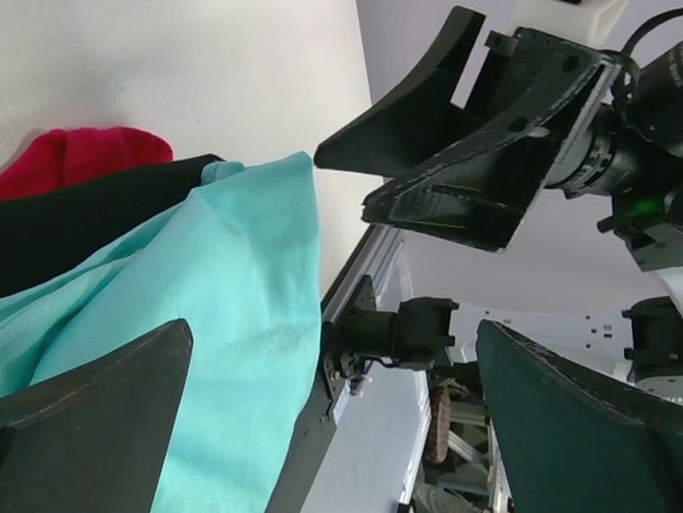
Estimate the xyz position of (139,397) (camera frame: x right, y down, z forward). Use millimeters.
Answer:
(-46, 32, 110)

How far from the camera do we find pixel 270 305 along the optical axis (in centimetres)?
28.9

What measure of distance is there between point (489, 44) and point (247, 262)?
183 millimetres

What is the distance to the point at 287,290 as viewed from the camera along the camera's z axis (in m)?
0.306

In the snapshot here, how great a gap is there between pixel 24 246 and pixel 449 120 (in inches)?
9.09

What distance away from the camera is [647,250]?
0.327 meters

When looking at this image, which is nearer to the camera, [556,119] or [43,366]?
[43,366]

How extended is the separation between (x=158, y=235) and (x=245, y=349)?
7.8cm

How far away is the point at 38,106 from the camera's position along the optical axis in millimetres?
264

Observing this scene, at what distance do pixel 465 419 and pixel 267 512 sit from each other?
8.692ft

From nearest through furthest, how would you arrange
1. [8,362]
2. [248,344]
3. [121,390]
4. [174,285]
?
[121,390] → [8,362] → [174,285] → [248,344]

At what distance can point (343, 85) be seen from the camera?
665 mm

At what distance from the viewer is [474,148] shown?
227 mm

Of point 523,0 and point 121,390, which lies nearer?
point 121,390

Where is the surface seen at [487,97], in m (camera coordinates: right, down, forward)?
(0.083, -0.091, 0.286)

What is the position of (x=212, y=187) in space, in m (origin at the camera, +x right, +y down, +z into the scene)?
(-0.065, -0.035, 0.250)

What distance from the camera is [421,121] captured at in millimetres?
292

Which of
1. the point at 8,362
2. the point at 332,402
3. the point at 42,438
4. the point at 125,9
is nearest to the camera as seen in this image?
the point at 42,438

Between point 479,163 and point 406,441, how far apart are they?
85.7 cm

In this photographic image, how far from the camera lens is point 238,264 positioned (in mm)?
250

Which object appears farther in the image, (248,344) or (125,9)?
(125,9)

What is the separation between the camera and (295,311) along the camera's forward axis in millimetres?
312
